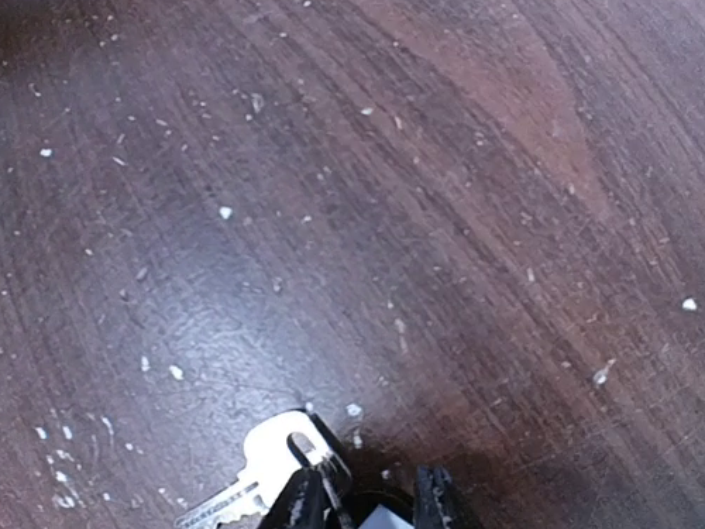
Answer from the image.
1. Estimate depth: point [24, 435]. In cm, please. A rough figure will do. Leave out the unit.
13
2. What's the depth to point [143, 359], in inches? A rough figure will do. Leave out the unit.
5
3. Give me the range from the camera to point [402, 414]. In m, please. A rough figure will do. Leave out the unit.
0.10
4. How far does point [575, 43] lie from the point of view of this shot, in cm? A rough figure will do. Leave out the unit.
9
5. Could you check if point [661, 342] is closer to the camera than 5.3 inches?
Yes
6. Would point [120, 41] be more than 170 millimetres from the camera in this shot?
No
